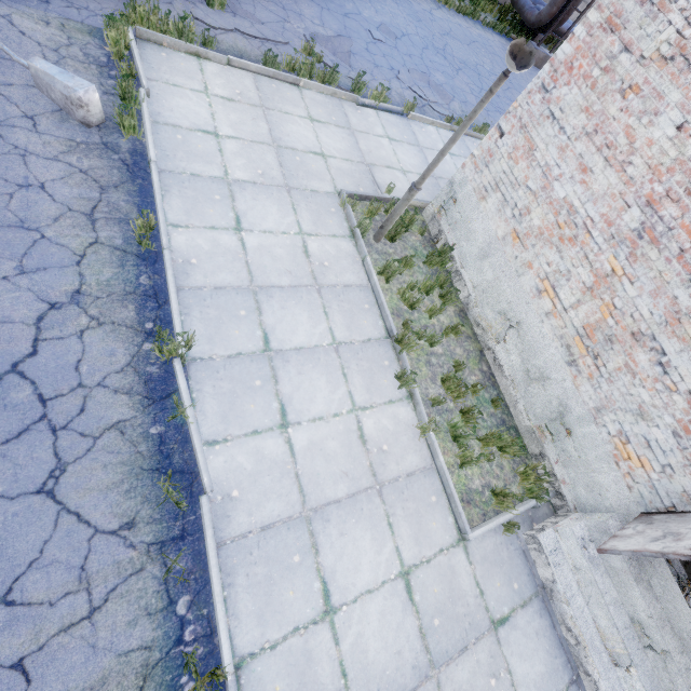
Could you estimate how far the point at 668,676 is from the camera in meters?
4.21

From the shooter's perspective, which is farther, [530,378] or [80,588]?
[530,378]

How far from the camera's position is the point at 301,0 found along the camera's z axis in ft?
29.9

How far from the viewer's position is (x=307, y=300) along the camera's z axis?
5.17 meters

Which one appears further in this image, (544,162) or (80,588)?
(544,162)

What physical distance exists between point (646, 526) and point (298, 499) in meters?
4.15

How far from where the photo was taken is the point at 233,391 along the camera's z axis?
4152 millimetres

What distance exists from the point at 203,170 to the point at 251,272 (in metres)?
1.92

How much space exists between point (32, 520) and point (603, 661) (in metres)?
6.67

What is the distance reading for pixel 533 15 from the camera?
621 inches

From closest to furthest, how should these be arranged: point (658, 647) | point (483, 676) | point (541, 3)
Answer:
point (483, 676), point (658, 647), point (541, 3)

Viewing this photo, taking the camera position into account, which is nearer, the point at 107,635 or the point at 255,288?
the point at 107,635

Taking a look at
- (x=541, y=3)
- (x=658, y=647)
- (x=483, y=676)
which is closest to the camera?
(x=483, y=676)

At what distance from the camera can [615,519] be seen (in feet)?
15.5

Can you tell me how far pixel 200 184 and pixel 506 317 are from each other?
539cm

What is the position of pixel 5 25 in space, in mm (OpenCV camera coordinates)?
(-4837, -4560, 4922)

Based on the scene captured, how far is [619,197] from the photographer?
14.5ft

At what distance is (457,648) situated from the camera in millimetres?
4023

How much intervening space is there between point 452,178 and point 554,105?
6.33 feet

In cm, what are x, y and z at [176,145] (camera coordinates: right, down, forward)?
(-261, -309, 534)

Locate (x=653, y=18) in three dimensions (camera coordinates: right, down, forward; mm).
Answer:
(3537, -3748, 3965)

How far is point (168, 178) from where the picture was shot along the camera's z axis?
5020 mm

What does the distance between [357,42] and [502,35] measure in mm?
11920
